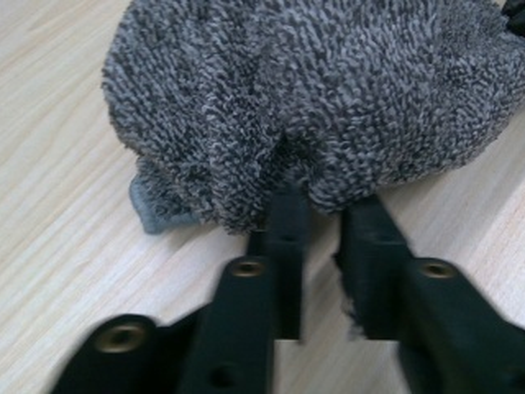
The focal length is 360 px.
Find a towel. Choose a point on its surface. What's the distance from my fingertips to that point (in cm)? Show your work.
Where the fingertips would meet: at (322, 220), depth ≈ 11.4 cm
Towel: at (338, 91), depth ≈ 8.0 cm
Ahead = object depth - fingertip depth = 8.0 - 11.4 = -3.4 cm
Right of the fingertips ≈ 0.1 cm
Down from the fingertips ≈ -3.1 cm
Distance = √(ahead² + right² + down²) = √((-3.4)² + 0.1² + (-3.1)²) = 4.6 cm
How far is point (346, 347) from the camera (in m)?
0.113
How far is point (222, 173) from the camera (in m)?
0.088
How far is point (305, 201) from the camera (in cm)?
9.1
